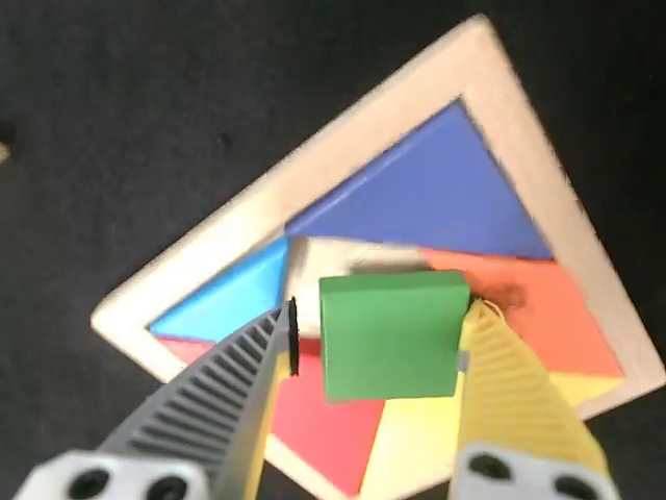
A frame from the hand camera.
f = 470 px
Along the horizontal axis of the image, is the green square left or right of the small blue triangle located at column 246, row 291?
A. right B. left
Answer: A.
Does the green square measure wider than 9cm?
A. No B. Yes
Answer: A.
